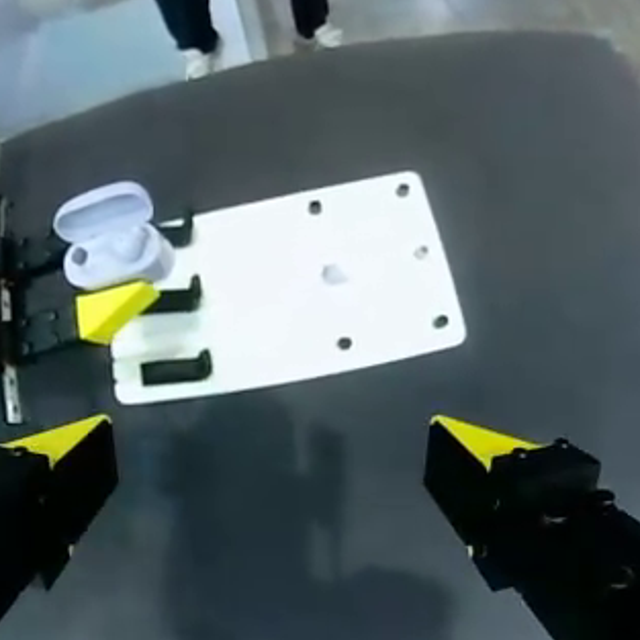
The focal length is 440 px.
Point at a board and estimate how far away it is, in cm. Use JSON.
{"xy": [369, 309], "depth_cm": 34.5}
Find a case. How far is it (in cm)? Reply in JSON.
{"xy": [107, 230], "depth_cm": 18.9}
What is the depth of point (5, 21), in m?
1.60
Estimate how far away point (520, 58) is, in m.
0.41
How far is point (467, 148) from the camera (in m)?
0.39
